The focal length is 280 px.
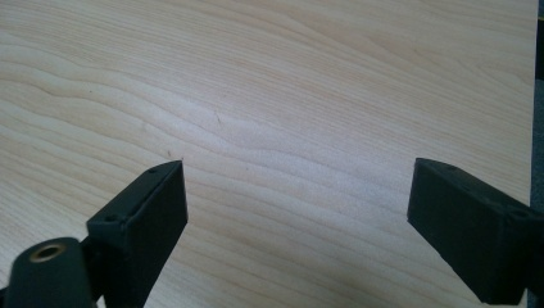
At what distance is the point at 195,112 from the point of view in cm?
17.2

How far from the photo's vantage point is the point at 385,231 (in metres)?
0.14

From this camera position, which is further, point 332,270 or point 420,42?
point 420,42

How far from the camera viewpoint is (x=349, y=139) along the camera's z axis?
16.0cm

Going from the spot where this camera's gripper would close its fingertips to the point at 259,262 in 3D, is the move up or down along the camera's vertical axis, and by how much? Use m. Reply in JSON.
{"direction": "down", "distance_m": 0.045}

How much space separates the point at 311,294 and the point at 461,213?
7.7cm

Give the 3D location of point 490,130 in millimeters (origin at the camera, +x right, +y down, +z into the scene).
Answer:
(126, -14, 159)

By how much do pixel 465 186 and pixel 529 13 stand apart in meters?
0.22

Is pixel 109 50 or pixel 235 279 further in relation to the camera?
pixel 109 50

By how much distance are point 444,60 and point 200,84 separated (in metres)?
0.16

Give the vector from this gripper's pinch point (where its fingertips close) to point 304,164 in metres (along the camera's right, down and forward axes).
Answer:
(0.009, 0.000, 0.041)

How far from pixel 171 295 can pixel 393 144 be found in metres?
0.14

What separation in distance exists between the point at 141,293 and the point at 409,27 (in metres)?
0.22

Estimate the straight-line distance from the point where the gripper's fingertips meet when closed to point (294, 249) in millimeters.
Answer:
45

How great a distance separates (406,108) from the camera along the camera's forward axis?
0.551ft

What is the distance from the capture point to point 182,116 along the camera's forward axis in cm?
17.1

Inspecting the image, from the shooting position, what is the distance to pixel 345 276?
12.7 centimetres

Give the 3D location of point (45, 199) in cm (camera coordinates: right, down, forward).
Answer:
(-12.3, 2.5, 15.0)

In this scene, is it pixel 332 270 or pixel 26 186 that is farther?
pixel 26 186

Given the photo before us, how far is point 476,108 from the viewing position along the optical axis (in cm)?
16.6

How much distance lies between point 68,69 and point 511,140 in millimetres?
283

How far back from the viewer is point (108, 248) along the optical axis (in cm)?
6.1

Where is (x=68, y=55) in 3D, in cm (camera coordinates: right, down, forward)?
(-14.6, -7.1, 20.0)

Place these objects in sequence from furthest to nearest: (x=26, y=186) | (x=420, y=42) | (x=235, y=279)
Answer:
(x=420, y=42)
(x=26, y=186)
(x=235, y=279)

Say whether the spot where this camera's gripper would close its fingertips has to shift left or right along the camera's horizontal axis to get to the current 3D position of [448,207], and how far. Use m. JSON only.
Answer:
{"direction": "right", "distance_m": 0.041}

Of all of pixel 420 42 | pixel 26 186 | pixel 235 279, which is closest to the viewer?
pixel 235 279

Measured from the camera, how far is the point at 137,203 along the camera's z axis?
2.65 inches
